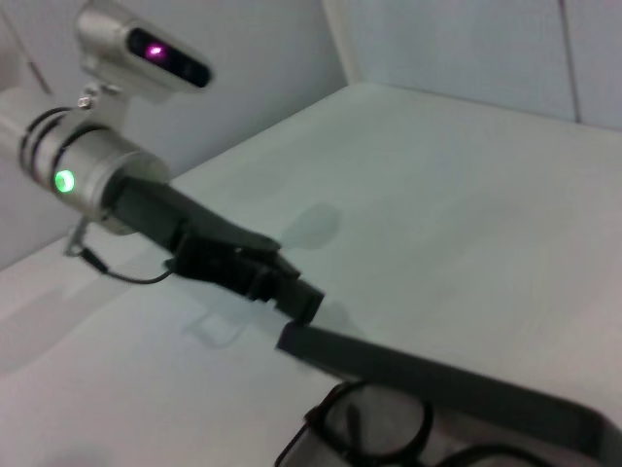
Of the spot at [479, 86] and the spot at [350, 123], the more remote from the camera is the spot at [350, 123].
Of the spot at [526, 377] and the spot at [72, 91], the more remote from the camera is the spot at [72, 91].
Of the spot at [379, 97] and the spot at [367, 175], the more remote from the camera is the spot at [379, 97].
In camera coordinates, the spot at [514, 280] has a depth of 16 in.
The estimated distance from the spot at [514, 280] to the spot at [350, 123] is 16 in.
